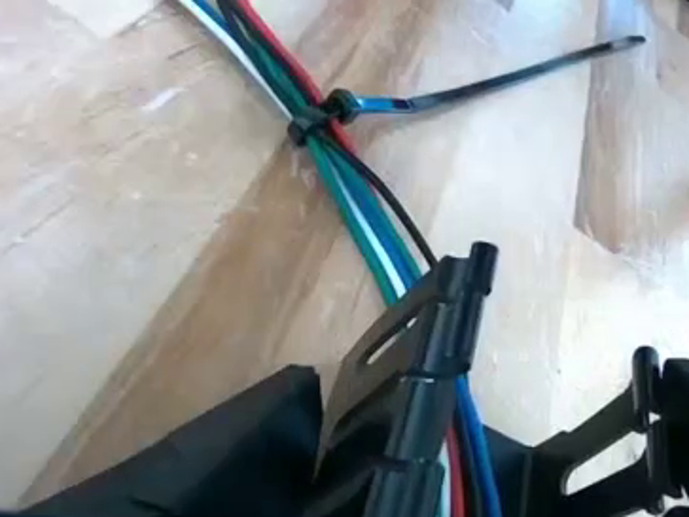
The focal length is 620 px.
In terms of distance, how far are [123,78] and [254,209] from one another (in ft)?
0.136

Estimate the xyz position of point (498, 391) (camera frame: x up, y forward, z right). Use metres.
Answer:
(-0.033, 0.146, 0.038)

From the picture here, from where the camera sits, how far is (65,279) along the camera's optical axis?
11.9cm

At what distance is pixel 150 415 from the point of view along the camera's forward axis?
11.1cm

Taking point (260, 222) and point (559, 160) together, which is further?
point (559, 160)

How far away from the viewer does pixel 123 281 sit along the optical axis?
0.403 ft

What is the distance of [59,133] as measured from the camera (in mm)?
134

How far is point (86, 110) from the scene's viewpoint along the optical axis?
140 mm

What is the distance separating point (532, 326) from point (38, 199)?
118 millimetres

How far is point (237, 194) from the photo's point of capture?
0.475 ft

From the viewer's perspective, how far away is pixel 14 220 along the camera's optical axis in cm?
12.1

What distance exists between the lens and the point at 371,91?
18.6cm

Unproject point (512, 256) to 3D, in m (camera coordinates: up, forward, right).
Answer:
(0.001, 0.174, 0.049)

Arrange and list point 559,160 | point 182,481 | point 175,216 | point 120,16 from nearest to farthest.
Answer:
point 182,481 < point 175,216 < point 120,16 < point 559,160

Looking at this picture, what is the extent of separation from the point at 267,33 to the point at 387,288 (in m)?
0.080

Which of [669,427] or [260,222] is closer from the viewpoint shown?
[669,427]
